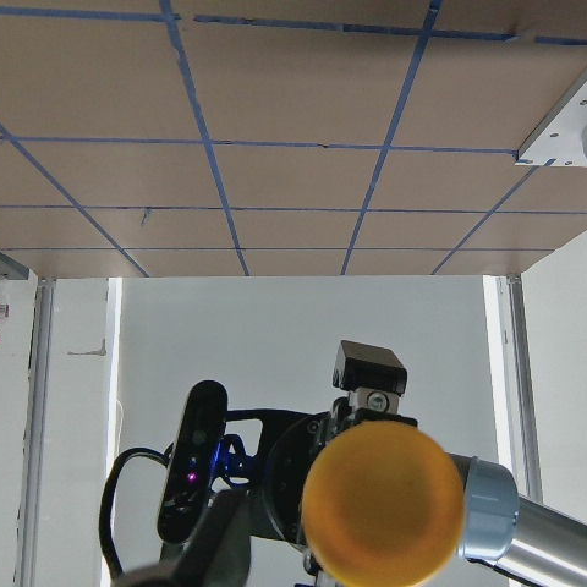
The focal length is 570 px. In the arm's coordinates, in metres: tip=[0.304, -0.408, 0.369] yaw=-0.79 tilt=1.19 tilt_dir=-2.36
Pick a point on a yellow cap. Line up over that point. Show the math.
Yellow cap: pixel (383, 489)
Where the gripper would land: above the image
Gap right in the image ≈ -0.010 m
Gap up in the image ≈ -0.046 m
Image right, in the arm's axes = (cos(yaw), sin(yaw)) = (cos(-0.79), sin(-0.79)) = (0.704, -0.710)
Image up, in the arm's axes = (-sin(yaw), cos(yaw)) = (0.710, 0.704)
Move = gap right * image right + gap up * image up = -0.010 * (0.704, -0.710) + (-0.046) * (0.710, 0.704) = (-0.040, -0.025) m
New position = tip + move = (0.304, -0.408) + (-0.040, -0.025) = (0.264, -0.433) m
Length of the move = sqrt((-0.040)^2 + (-0.025)^2) = 0.047 m
Lined up before the move (within 0.02 m)? 0.047 >= 0.02, so no
